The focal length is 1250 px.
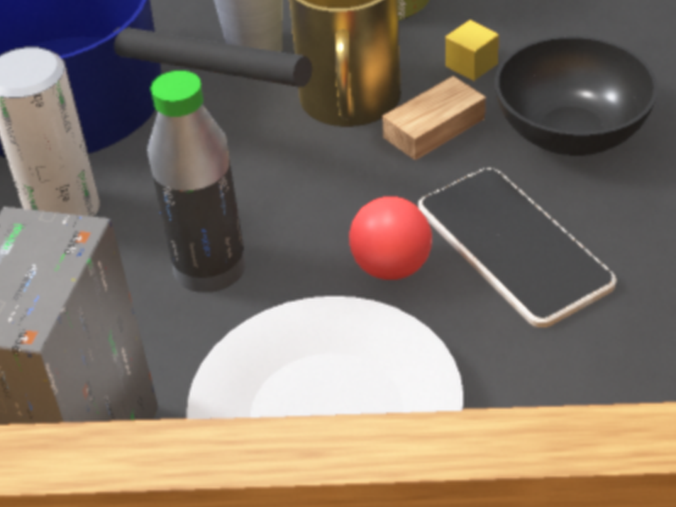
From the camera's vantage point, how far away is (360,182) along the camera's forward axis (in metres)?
0.947

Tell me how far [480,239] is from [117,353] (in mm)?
282

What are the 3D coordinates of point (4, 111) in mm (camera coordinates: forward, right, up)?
(845, -222, 95)

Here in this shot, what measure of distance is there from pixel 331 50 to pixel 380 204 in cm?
15.8

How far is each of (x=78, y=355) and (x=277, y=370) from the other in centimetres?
17.6

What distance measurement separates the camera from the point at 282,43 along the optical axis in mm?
1069

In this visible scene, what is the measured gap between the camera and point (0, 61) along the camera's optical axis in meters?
0.855

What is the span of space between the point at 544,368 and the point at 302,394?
15.7cm

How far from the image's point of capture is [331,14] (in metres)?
0.919

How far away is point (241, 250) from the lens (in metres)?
0.875

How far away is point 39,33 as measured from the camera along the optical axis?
108.9 cm

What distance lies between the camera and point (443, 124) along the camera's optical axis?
37.76 inches

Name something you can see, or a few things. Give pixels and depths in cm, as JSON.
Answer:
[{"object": "block", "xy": [434, 117], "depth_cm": 96.1}, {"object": "pot", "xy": [70, 17], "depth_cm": 108.4}]

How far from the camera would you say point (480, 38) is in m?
1.016

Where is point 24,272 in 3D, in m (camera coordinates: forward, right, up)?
(0.666, -0.163, -0.009)
